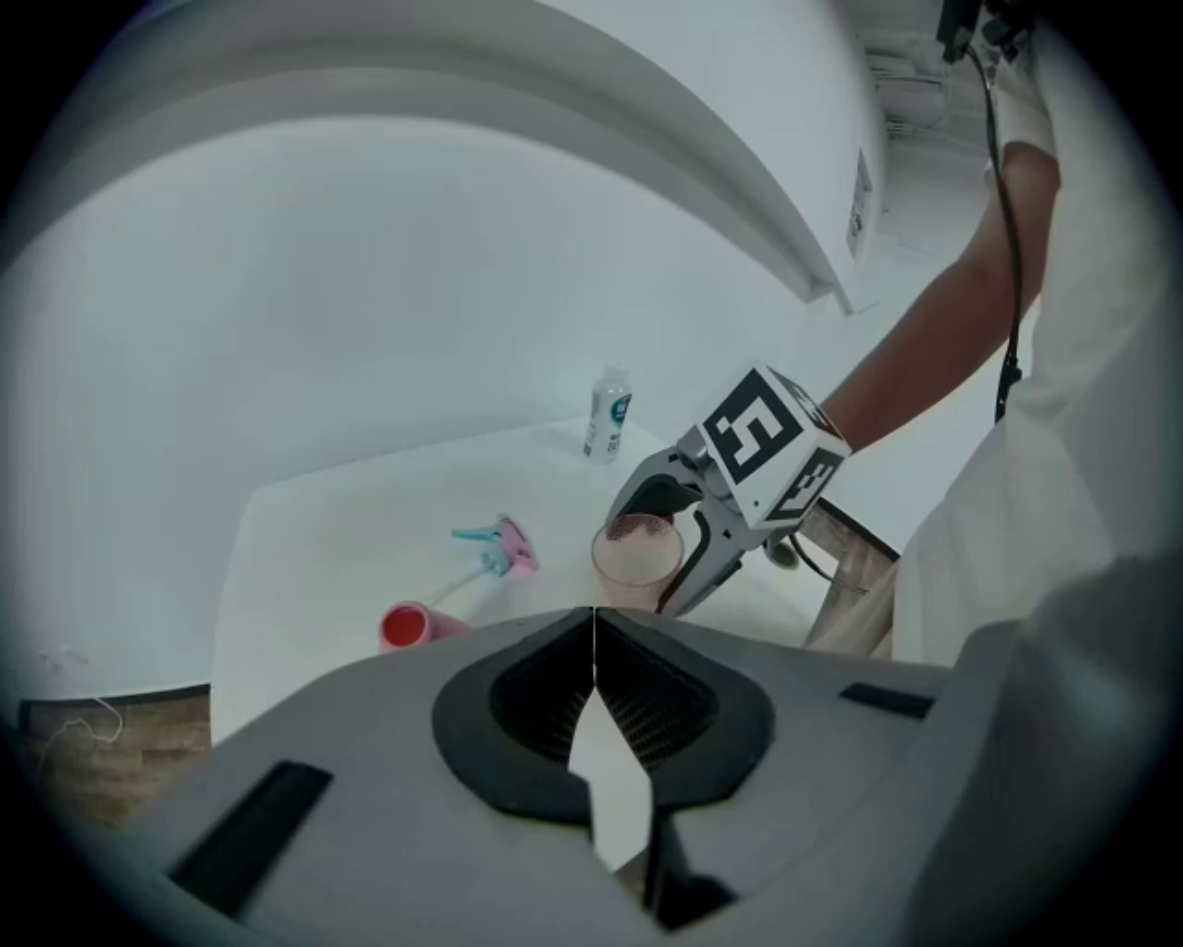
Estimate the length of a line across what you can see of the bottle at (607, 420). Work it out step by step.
Real size ≈ 16.7 cm
Edges: (602, 461), (615, 367)
Apparent size = √((615 − 602)² + (461 − 367)²) = 95 px
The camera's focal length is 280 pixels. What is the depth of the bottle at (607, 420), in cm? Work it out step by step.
Depth = focal length × real size / apparent size = 280 × 16.7 / 95 = 49.2 cm
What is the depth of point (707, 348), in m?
0.87
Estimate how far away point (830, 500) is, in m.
1.86
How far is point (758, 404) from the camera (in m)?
0.14
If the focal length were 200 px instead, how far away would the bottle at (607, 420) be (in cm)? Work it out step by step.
Depth = focal length × real size / apparent size = 200 × 16.7 / 95 = 35.2 cm
